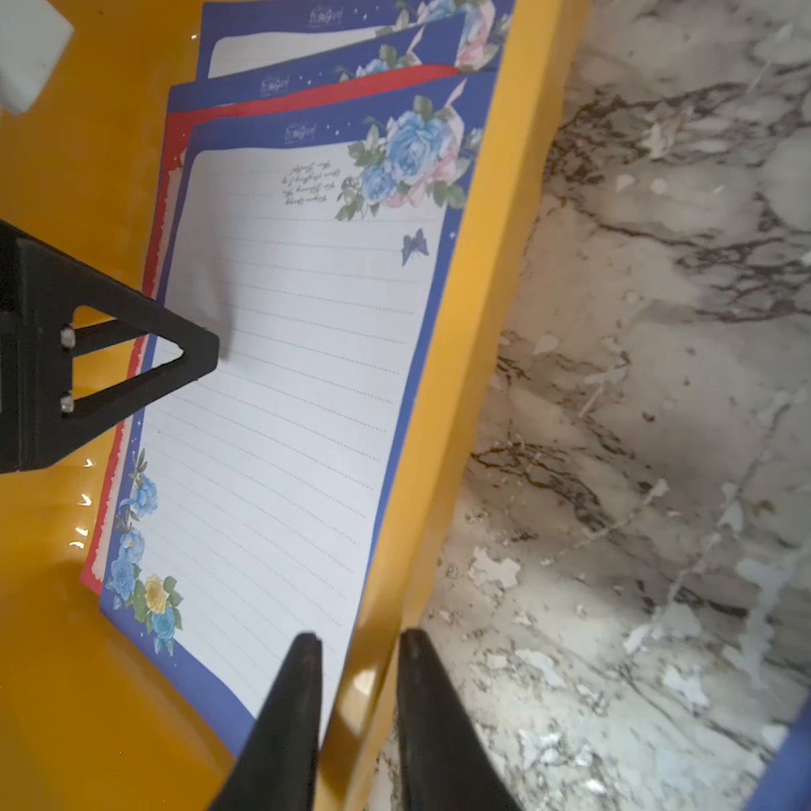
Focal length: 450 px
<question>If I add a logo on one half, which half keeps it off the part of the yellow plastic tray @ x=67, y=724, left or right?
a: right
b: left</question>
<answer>a</answer>
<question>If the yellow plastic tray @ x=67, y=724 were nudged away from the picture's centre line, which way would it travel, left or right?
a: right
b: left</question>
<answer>b</answer>
